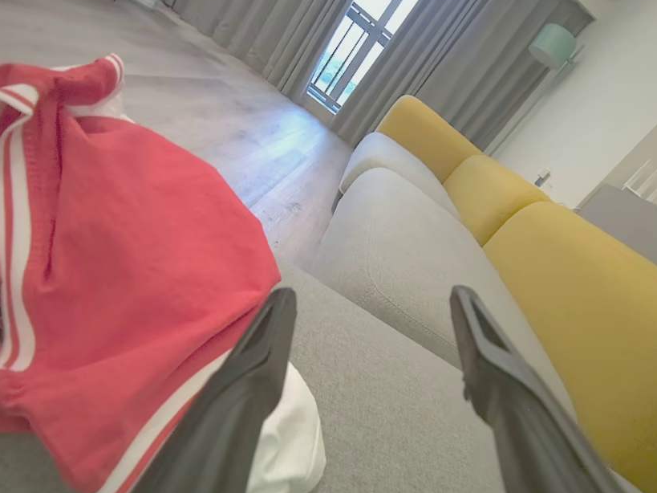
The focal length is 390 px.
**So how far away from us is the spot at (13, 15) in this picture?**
The camera is separated from the spot at (13, 15) by 145 cm.

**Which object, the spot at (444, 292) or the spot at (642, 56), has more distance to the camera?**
Between the spot at (444, 292) and the spot at (642, 56), the object deeper in the scene is the spot at (642, 56).

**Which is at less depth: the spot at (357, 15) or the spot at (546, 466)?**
Of the spot at (357, 15) and the spot at (546, 466), the one in front from the camera's view is the spot at (546, 466).

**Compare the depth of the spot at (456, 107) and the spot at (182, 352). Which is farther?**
Given the spot at (456, 107) and the spot at (182, 352), the farther one from the lens is the spot at (456, 107).

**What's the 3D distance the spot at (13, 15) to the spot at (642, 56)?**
The 3D distance between the spot at (13, 15) and the spot at (642, 56) comes to 292 cm.

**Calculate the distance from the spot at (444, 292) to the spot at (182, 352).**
The estimated distance from the spot at (182, 352) to the spot at (444, 292) is 60 cm.

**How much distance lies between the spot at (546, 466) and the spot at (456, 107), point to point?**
Straight-line distance, the spot at (546, 466) to the spot at (456, 107): 374 cm.

